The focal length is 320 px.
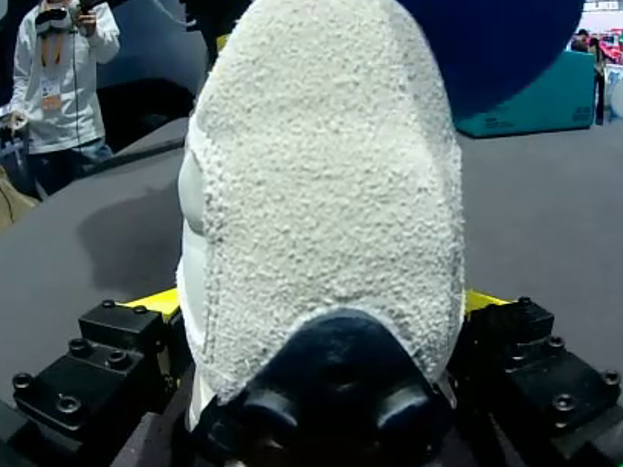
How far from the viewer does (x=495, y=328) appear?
0.071 metres

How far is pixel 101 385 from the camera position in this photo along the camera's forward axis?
2.01 inches

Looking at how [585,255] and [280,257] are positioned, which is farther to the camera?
[585,255]

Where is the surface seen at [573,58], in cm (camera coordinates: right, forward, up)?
(44.3, 34.7, 26.3)

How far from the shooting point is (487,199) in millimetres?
242

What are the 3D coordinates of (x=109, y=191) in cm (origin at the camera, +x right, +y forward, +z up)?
(-25.1, 34.4, 4.1)

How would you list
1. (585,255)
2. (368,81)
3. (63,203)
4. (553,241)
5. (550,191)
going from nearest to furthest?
1. (368,81)
2. (585,255)
3. (553,241)
4. (550,191)
5. (63,203)

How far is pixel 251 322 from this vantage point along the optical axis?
0.059 meters

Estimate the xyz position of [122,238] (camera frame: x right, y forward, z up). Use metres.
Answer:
(-0.155, 0.236, -0.011)

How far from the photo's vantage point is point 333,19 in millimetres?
54

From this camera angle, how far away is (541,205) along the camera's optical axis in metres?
0.218

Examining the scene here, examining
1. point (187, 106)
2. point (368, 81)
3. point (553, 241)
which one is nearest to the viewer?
point (368, 81)

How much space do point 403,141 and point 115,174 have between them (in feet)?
1.556

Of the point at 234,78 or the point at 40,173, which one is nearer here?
the point at 234,78

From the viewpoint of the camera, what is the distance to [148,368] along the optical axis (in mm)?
70

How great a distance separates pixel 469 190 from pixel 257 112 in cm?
25.5

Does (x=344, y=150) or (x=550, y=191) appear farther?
(x=550, y=191)

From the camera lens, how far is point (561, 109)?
39.3 centimetres

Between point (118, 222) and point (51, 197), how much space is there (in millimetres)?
198

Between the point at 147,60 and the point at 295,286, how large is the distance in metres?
2.840

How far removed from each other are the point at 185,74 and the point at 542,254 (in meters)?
2.720

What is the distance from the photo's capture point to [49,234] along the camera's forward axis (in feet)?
0.805

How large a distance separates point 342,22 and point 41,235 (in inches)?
13.30
